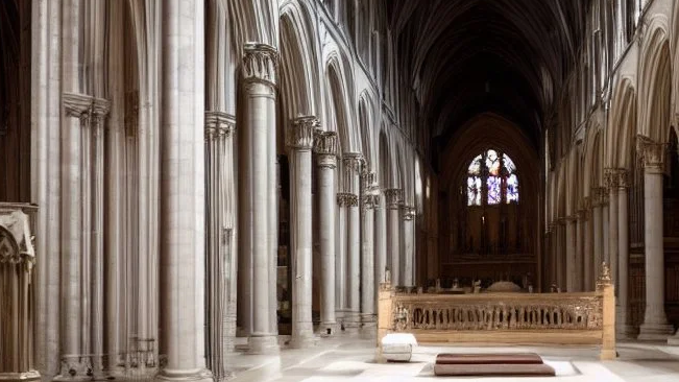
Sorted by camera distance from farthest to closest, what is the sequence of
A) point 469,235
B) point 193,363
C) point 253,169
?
point 469,235
point 253,169
point 193,363

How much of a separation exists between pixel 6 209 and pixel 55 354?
439 cm

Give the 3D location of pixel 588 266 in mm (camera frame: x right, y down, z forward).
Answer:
(9126, 2768, 37505)

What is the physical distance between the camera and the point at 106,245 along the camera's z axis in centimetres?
1518

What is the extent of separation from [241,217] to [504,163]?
43.9 meters

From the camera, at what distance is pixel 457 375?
14.4 m

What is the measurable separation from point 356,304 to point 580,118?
15.4m

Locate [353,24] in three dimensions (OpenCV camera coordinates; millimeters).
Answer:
(404, -4956, 30538)

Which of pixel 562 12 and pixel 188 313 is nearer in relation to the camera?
pixel 188 313

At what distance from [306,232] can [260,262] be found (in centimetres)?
426

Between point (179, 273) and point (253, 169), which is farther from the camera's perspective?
point (253, 169)

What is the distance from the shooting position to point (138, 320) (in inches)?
605

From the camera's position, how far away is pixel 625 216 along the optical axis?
28840mm

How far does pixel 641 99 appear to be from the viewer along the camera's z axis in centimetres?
2485

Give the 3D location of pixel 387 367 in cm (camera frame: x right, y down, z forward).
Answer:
(75, 274, 1597)

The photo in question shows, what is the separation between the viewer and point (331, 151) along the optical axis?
25.7m

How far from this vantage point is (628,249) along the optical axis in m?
28.9

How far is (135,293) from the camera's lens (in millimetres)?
15499

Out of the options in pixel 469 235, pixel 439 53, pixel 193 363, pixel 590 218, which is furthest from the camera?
pixel 469 235

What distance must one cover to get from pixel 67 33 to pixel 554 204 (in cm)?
4048

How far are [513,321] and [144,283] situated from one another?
675 cm

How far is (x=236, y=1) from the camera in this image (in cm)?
1871
